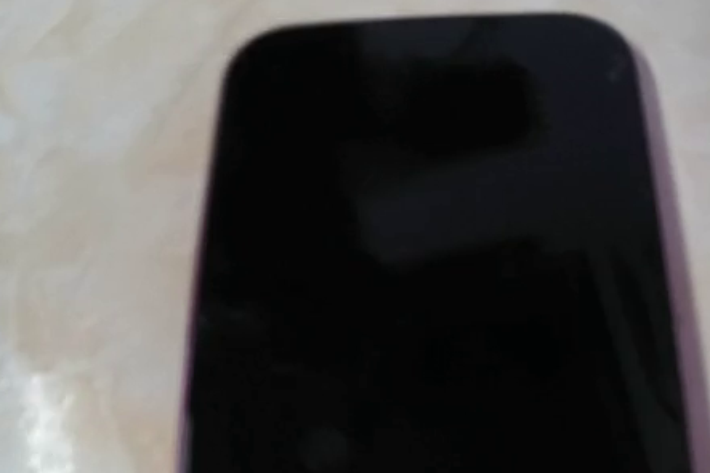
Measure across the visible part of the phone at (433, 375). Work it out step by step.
True size: about 7.1 cm
Endpoints: (189, 375), (680, 375)
Size in the image = 680 - 189 = 491 px
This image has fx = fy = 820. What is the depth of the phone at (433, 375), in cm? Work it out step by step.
Distance = focal length * true size / size in the image = 820 * 7.1 / 491 = 11.9 cm
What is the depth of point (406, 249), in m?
0.124
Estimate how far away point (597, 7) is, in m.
0.145
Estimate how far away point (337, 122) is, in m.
0.132
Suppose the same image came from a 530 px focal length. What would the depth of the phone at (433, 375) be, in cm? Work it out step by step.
Distance = focal length * true size / size in the image = 530 * 7.1 / 491 = 7.7 cm
